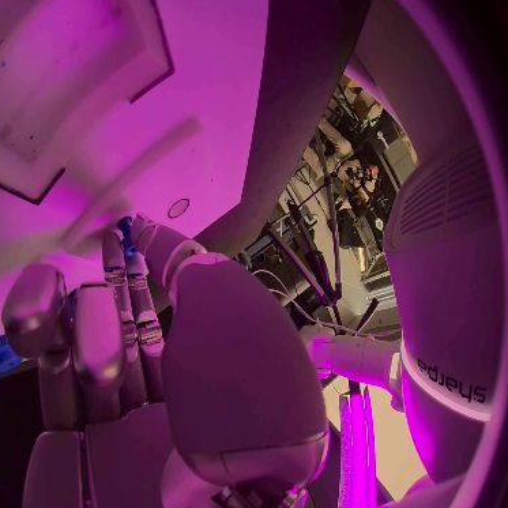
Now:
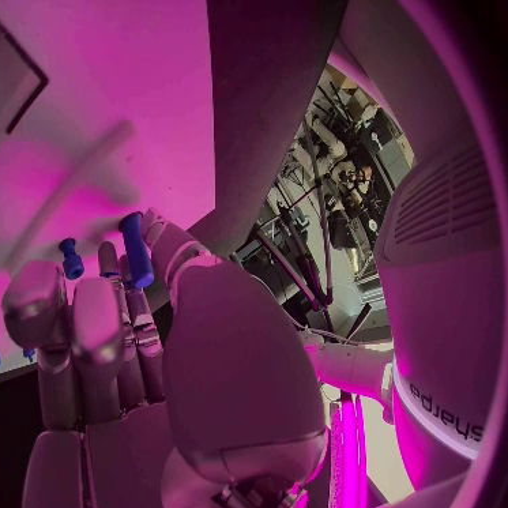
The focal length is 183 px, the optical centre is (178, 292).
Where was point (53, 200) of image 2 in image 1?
[123, 178]
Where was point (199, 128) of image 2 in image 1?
[242, 130]
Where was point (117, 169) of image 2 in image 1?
[180, 157]
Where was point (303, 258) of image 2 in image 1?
[312, 254]
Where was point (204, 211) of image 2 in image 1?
[232, 204]
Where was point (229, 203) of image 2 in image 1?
[250, 199]
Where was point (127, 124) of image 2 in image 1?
[194, 121]
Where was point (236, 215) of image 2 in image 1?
[254, 211]
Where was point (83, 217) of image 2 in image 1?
[143, 198]
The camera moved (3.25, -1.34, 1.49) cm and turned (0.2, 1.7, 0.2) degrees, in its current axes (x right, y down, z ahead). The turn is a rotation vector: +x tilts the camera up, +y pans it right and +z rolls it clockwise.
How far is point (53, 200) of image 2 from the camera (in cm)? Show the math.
Same point in image 1: (123, 178)
Lens distortion: too large to triangulate
Estimated depth ≈ 8.2 cm
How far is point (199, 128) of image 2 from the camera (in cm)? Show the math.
Same point in image 1: (242, 130)
Lens distortion: too large to triangulate
Estimated depth ≈ 10.5 cm
